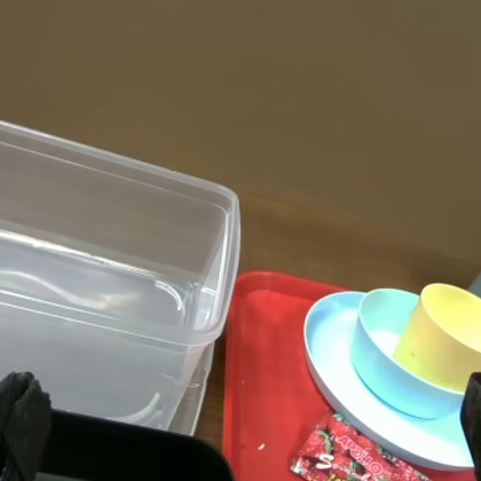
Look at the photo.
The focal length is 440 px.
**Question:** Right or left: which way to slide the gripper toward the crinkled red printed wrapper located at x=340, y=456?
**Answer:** My answer: right.

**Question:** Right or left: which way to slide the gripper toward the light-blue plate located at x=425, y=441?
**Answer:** My answer: right.

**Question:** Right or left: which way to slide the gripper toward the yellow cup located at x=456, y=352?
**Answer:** My answer: right.

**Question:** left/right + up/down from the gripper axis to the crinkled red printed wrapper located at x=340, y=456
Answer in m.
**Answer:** You'd move 0.057 m to the right and 0.182 m down.

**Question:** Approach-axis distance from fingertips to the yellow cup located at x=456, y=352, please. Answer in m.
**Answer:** 0.160 m.

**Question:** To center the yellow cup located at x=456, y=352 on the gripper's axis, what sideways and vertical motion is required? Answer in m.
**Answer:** In the tool frame, pointing the fingers straight at the yellow cup located at x=456, y=352 calls for a shift of 0.137 m to the right and 0.124 m down.

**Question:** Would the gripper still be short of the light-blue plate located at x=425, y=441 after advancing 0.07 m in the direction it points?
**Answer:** yes

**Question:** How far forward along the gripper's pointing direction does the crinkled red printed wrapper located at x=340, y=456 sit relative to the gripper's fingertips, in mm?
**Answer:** Close to 124 mm.

